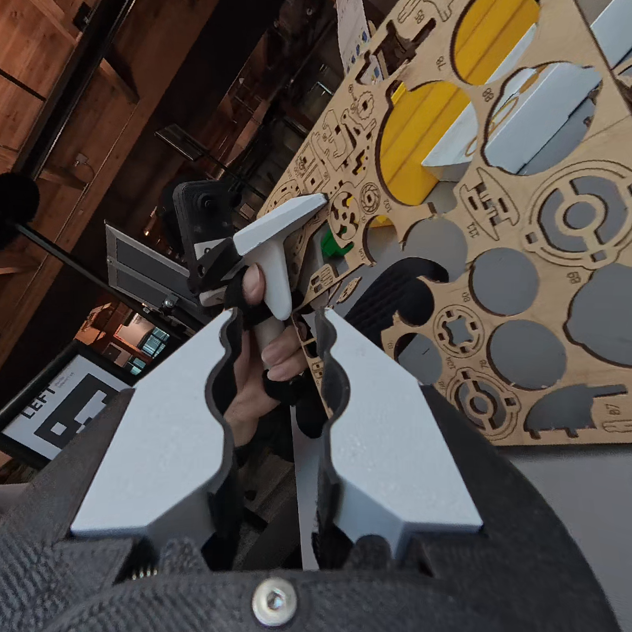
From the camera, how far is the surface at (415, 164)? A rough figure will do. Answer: 48 centimetres
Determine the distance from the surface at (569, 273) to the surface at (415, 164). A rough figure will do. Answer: 40 centimetres
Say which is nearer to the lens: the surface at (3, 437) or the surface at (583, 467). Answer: the surface at (583, 467)
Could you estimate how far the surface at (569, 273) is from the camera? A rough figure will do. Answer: 13 centimetres
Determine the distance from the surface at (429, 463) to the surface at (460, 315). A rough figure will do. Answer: 9 centimetres
